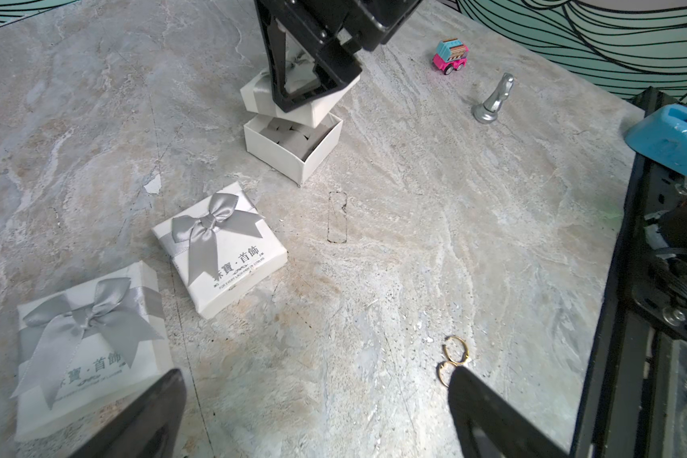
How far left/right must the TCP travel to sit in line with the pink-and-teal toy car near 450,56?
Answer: Right by 185 millimetres
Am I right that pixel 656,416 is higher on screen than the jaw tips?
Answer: No
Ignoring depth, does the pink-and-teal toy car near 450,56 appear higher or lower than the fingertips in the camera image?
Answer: Higher
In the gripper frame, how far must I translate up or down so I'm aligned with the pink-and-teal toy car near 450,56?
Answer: Up by 110 millimetres
